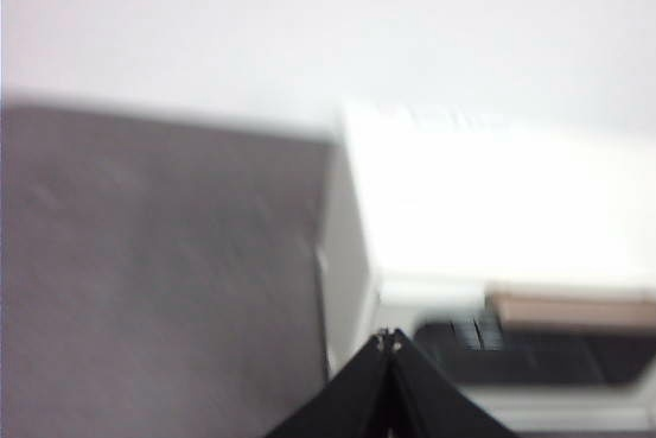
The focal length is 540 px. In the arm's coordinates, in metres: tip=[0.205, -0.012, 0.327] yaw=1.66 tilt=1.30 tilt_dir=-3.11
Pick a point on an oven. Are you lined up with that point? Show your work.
Oven: at (521, 202)
Spot straight below the gripper: below the picture
Gap right in the picture ≈ 0.127 m
Gap up in the picture ≈ 0.274 m
Picture right, in the arm's axes = (cos(yaw), sin(yaw)) = (cos(1.66), sin(1.66)) = (-0.089, 0.996)
Picture up, in the arm's axes = (-sin(yaw), cos(yaw)) = (-0.996, -0.089)
Move = gap right × picture right + gap up × picture up = 0.127 × (-0.089, 0.996) + 0.274 × (-0.996, -0.089) = (-0.284, 0.102) m
Target = tip + move = (0.205, -0.012) + (-0.284, 0.102) = (-0.079, 0.090) m
Distance to move = √((-0.284)² + 0.102²) = 0.302 m
Lined up (within 0.02 m)? 0.302 ≥ 0.02, so no
